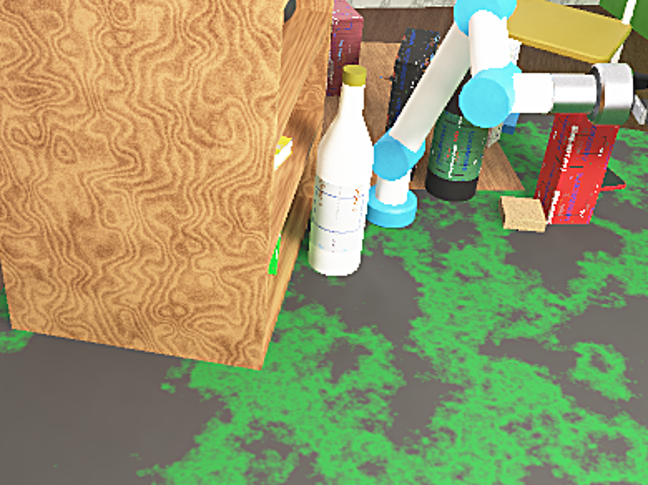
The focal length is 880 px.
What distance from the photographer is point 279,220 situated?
1.079 meters

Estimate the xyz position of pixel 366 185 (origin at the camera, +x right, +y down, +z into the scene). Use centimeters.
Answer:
(5.8, -7.8, 120.1)

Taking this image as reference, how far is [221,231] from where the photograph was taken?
0.988m

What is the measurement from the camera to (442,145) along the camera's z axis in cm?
141.8

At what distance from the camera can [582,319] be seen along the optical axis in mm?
1233

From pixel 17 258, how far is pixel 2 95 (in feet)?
0.694

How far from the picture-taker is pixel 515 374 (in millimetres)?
1128

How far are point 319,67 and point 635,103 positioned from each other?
447 millimetres

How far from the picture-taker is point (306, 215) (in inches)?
53.99

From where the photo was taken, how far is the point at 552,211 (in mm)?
1421

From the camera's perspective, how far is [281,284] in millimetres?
1222

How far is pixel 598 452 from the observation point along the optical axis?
1.027 meters

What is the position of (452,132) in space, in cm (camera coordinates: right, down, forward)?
(20.4, -17.5, 139.6)

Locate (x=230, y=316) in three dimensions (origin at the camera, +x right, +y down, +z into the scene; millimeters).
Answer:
(-111, 88, 1055)

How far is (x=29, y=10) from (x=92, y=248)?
0.279 meters

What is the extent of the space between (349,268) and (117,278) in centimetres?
35.7

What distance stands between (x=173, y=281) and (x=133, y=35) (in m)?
0.297
